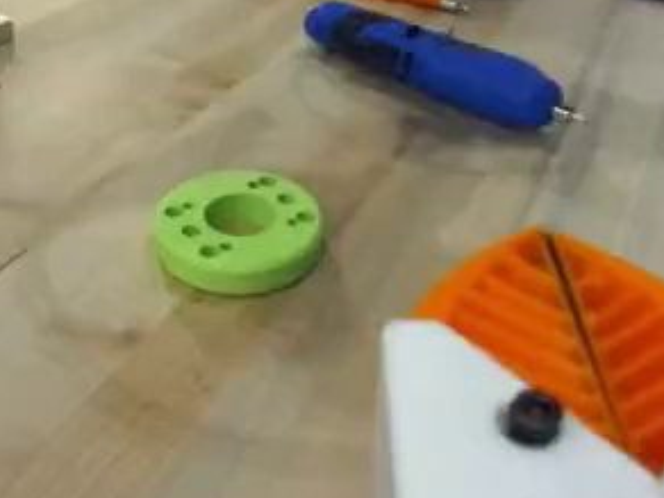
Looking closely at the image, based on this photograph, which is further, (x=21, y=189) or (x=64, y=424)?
(x=21, y=189)

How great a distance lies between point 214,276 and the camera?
1.343ft

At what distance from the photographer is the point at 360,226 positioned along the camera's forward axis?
1.542 ft

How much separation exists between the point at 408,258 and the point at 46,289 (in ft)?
0.61

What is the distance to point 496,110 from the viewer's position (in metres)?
0.56

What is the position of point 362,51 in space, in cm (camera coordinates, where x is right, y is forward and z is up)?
(2.3, 61.2, 14.8)

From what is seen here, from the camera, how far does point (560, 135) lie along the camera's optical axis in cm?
56.8

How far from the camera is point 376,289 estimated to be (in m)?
0.43

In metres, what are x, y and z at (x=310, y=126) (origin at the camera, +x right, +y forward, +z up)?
(-0.014, 0.555, 0.083)

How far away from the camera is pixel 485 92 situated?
0.56m

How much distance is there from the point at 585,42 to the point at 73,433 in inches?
21.26

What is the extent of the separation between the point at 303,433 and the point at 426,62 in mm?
318

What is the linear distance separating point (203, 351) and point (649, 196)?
30.0 cm

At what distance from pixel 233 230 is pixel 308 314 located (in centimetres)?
7.6

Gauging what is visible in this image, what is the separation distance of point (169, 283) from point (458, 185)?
191 mm

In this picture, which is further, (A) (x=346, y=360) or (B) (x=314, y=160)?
(B) (x=314, y=160)

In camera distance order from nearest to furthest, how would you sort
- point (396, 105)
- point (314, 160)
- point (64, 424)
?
point (64, 424), point (314, 160), point (396, 105)

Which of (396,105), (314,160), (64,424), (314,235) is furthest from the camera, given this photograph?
(396,105)

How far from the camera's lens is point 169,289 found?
0.42 m

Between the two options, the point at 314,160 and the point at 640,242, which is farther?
the point at 314,160

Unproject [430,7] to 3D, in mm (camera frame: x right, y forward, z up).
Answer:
(89, 734, 217)

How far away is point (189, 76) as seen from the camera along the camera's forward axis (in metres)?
0.60

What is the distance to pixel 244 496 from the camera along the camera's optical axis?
0.33 m
